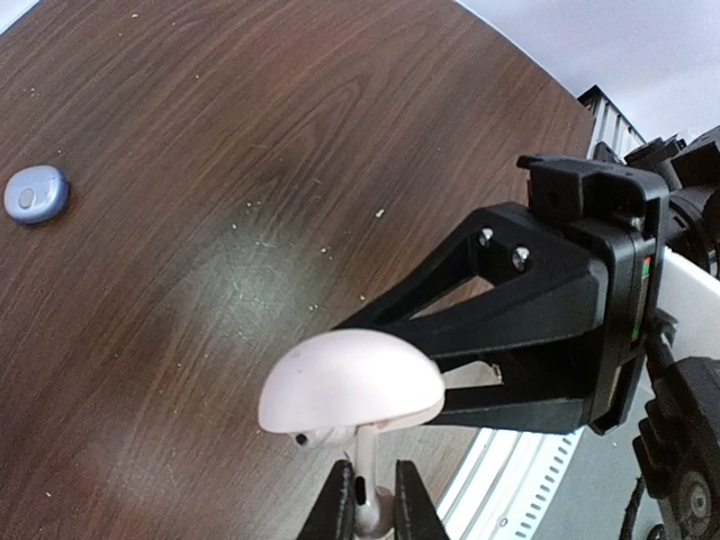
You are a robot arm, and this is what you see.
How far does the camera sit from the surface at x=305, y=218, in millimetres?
308 millimetres.
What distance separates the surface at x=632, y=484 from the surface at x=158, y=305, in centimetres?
57.1 centimetres.
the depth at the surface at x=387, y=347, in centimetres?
8.6 centimetres.
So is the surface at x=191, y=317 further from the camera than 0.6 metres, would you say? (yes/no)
No.
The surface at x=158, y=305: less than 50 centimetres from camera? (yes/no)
Yes.
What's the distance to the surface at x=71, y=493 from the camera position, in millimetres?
206 millimetres.
